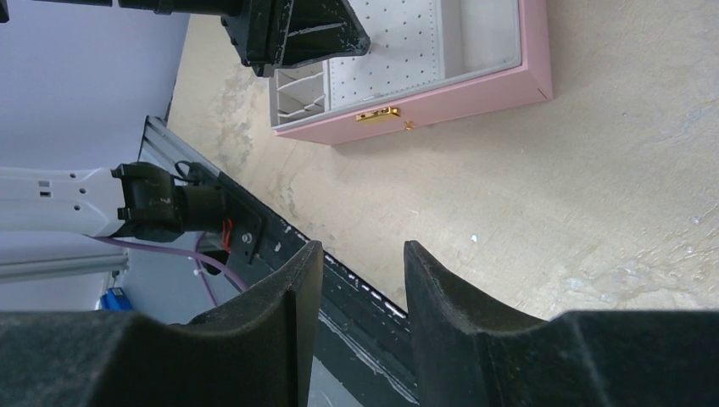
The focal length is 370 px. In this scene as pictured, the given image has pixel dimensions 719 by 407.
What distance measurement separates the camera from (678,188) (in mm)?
232

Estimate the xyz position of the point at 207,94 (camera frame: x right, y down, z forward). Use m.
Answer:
(-0.245, -0.178, 0.565)

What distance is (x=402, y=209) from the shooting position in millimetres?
356

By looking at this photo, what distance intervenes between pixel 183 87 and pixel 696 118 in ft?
2.160

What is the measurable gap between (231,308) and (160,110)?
0.734m

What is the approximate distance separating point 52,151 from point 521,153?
0.710 meters

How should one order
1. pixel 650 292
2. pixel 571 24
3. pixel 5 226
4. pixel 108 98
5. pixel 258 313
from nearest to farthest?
pixel 258 313, pixel 650 292, pixel 571 24, pixel 5 226, pixel 108 98

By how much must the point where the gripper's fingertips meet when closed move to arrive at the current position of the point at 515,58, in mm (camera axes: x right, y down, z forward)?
(89, -103, 63)

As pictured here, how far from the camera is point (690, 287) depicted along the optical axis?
0.229m

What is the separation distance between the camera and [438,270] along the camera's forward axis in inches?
4.21

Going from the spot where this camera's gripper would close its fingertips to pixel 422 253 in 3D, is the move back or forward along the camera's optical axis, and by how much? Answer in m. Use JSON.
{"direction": "back", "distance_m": 0.024}

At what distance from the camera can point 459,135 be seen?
1.051 feet

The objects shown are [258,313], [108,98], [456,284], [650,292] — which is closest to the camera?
[258,313]

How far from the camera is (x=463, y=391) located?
0.204 feet

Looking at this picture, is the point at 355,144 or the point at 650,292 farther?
the point at 355,144

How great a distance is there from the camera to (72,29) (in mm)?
542

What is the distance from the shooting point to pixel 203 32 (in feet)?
1.876

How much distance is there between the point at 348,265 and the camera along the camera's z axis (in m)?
0.398

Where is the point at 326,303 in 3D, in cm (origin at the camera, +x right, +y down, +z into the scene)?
(-4.4, 10.5, 41.1)

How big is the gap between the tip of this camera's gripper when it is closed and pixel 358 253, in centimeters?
24.3

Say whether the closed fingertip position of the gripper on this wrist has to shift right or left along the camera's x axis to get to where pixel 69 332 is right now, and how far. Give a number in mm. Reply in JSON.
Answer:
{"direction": "left", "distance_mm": 25}

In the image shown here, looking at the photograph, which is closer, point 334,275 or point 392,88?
point 392,88

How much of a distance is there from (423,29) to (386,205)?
167 millimetres

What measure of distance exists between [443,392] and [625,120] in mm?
256

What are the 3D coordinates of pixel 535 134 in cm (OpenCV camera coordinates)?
(13.1, -5.8, 28.3)

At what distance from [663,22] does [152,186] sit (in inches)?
19.24
